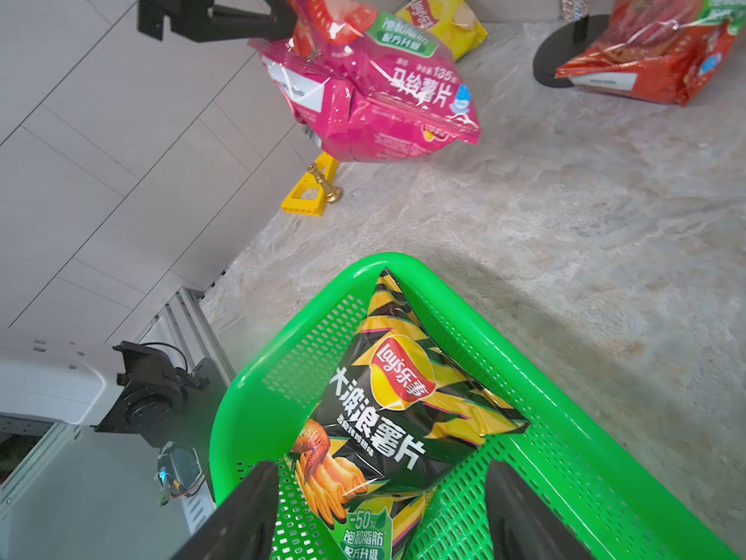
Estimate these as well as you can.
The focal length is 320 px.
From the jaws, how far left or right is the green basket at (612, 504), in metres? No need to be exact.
0.14 m to the right
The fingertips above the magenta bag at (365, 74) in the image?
No
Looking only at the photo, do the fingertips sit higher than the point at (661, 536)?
Yes
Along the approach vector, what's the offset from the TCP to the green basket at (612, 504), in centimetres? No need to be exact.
5 cm
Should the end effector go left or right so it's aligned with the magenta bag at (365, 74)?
Left
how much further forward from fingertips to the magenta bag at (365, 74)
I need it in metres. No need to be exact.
0.24 m
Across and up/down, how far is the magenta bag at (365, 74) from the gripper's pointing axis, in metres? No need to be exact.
0.02 m to the left and 0.12 m up
